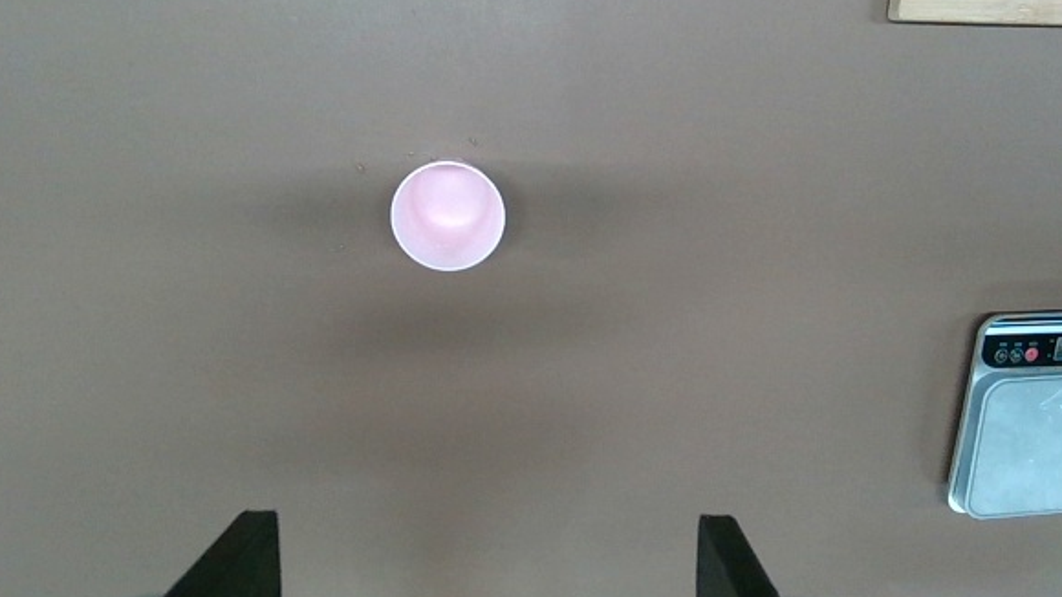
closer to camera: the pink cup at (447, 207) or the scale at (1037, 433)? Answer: The pink cup.
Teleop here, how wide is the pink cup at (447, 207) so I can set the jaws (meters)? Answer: Approx. 0.085 meters.
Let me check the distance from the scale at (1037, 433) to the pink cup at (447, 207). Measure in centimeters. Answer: Approx. 56.6 centimeters.
